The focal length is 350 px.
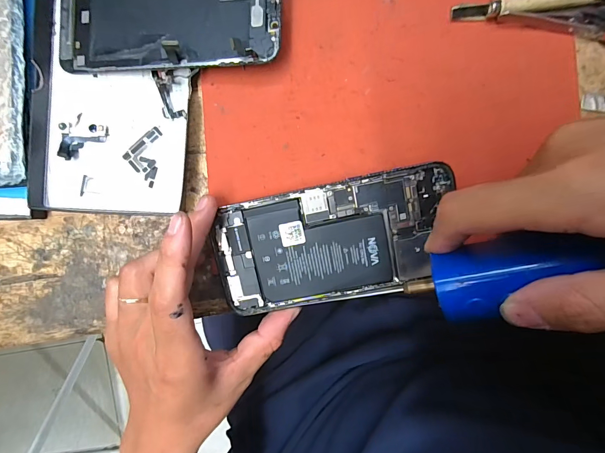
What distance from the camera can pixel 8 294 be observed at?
238 mm

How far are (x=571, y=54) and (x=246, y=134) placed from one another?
225 millimetres

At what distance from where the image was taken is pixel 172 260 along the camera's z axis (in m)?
0.17

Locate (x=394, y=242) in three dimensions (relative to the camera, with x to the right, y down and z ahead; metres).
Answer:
(0.060, 0.011, 0.233)

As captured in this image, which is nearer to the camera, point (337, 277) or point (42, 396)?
point (337, 277)

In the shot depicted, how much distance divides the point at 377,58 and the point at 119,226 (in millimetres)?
217

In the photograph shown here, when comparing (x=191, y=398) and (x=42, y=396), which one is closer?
(x=191, y=398)

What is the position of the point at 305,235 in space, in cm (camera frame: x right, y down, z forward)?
(0.1, 0.6, 23.0)

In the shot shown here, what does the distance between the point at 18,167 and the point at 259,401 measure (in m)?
0.34

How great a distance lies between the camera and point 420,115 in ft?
0.80

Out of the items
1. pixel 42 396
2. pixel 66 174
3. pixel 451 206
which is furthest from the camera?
pixel 42 396

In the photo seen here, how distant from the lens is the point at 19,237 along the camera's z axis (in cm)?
23.8

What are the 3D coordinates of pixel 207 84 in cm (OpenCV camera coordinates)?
(-6.7, -9.9, 23.7)

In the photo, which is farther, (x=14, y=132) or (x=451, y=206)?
(x=14, y=132)

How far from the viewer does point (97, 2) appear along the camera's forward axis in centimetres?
22.7

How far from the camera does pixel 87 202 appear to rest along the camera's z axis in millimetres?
236

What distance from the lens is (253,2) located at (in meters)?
0.21

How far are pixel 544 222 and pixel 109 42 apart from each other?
0.27m

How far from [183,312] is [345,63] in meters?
0.19

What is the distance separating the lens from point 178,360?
7.34 inches

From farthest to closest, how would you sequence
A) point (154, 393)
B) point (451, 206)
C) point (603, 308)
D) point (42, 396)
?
point (42, 396), point (154, 393), point (451, 206), point (603, 308)

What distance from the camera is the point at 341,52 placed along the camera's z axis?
241 mm

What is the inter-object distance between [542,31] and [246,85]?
201mm
